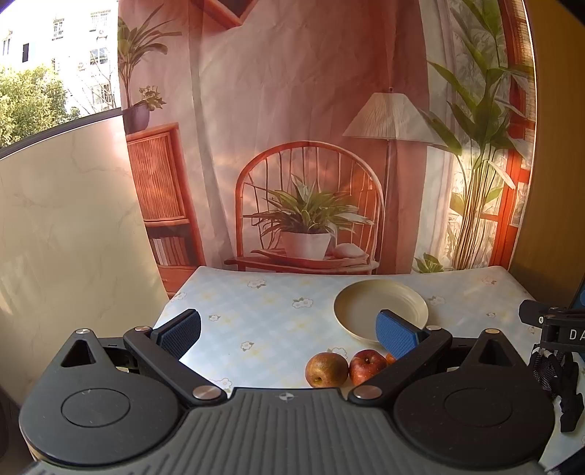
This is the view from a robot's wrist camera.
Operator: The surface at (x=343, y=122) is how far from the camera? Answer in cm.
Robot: I'd say 60 centimeters.
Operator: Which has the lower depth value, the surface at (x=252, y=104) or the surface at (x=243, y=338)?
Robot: The surface at (x=243, y=338) is nearer.
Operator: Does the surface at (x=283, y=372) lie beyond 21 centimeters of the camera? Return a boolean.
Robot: true
